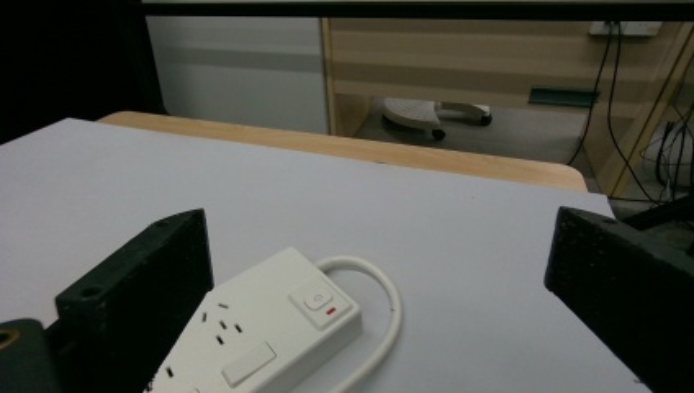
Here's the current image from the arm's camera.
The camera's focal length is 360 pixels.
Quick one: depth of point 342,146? Around 51.7 centimetres.
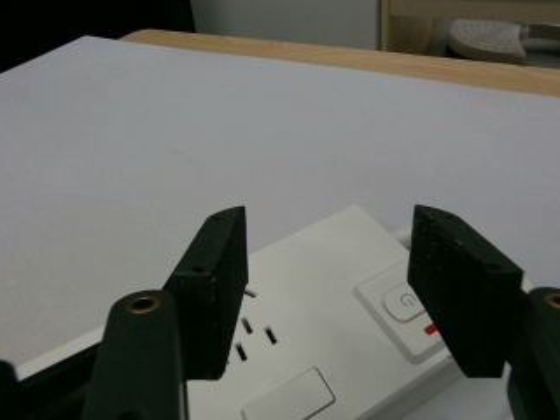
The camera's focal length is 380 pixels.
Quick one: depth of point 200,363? Around 7.5 centimetres.
